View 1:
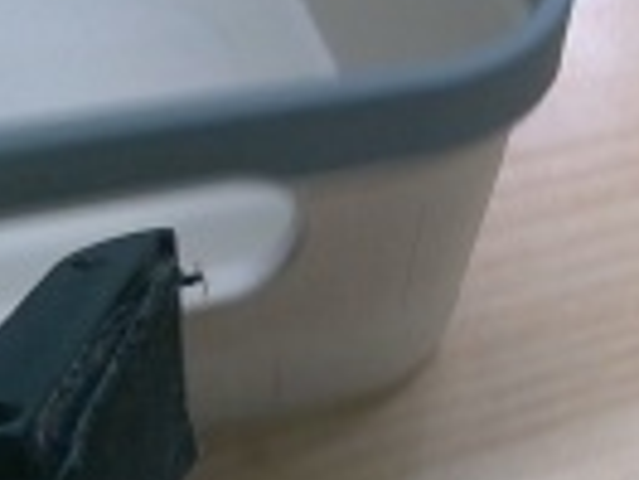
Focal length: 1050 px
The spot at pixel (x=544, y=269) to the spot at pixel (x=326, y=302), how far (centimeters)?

Approximately 8.0 centimetres

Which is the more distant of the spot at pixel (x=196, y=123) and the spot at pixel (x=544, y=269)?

The spot at pixel (x=544, y=269)

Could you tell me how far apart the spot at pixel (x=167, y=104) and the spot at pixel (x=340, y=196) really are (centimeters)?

Approximately 3.6 centimetres

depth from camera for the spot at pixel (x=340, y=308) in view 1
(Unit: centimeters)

Approximately 18.9 centimetres

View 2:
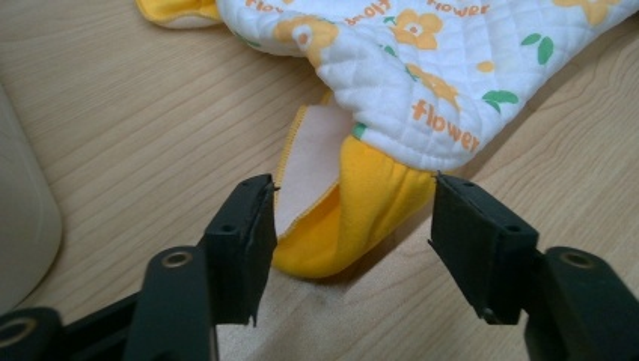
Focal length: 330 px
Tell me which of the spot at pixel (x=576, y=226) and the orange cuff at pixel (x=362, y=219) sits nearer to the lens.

The orange cuff at pixel (x=362, y=219)

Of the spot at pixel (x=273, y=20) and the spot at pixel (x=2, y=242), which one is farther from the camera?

The spot at pixel (x=273, y=20)

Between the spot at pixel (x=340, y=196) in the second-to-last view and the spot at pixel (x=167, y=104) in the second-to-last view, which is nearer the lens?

The spot at pixel (x=167, y=104) in the second-to-last view

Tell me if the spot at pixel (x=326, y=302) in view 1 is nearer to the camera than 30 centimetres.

Yes

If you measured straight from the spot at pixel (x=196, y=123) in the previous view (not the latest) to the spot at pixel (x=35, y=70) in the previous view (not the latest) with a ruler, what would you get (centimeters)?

Approximately 16.4 centimetres

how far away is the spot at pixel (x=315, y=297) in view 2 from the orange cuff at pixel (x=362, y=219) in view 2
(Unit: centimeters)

Approximately 3.8 centimetres

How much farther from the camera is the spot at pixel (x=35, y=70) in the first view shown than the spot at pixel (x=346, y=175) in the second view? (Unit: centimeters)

18.6 centimetres

